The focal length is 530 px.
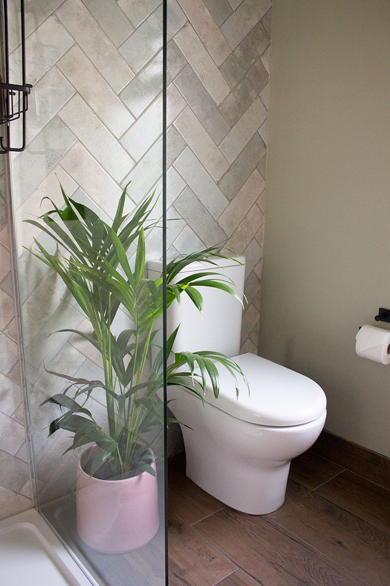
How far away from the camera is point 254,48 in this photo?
221cm

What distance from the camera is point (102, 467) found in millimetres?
1293

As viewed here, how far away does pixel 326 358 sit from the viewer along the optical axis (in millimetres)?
2232

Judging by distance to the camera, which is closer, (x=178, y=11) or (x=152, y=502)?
(x=152, y=502)

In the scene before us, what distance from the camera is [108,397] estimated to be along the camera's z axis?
1228 millimetres

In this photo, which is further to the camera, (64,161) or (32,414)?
(32,414)

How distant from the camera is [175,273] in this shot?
1.67 m

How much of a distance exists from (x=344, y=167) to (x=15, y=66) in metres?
1.26

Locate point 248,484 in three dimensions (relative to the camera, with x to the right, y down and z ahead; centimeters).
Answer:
(19, 69, 189)

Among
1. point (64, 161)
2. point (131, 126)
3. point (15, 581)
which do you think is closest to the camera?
point (131, 126)

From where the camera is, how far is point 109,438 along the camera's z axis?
4.08 feet

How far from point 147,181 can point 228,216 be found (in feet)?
4.16

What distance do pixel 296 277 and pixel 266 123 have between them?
697mm

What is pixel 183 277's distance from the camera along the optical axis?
1926mm

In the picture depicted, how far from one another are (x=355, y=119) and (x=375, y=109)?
3.5 inches

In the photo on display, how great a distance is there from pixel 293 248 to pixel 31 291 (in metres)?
1.19

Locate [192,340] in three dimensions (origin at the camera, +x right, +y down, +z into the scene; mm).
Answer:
(-10, 182, 2031)

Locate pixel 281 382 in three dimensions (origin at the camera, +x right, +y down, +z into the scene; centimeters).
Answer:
(31, 32, 189)

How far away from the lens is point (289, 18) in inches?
85.3

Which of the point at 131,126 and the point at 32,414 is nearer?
the point at 131,126

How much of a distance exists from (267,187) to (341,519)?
1.39 m

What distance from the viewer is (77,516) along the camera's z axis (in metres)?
1.49

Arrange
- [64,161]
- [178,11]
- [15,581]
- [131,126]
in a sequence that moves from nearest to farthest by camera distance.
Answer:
[131,126] < [64,161] < [15,581] < [178,11]
